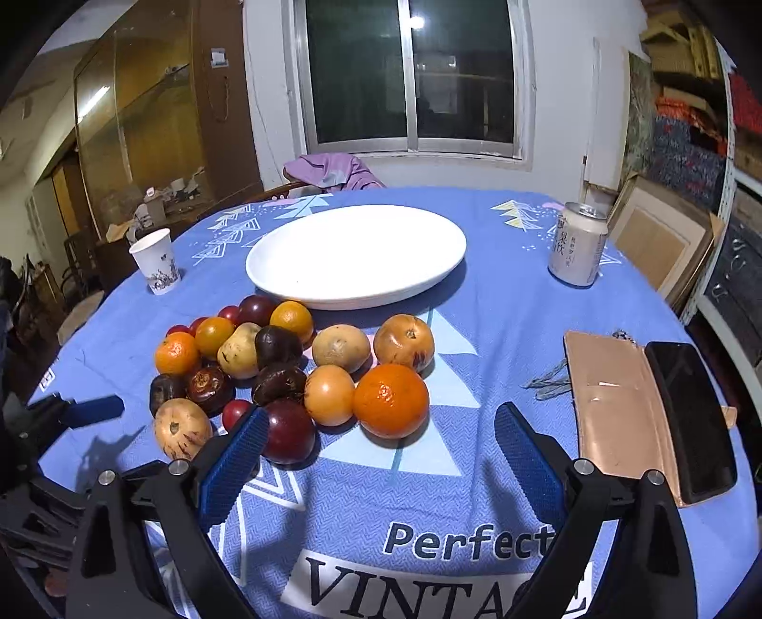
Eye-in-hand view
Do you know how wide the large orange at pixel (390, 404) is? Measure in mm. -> 44
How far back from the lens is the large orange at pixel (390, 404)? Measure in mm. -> 158
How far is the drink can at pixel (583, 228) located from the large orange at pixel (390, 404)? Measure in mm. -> 275
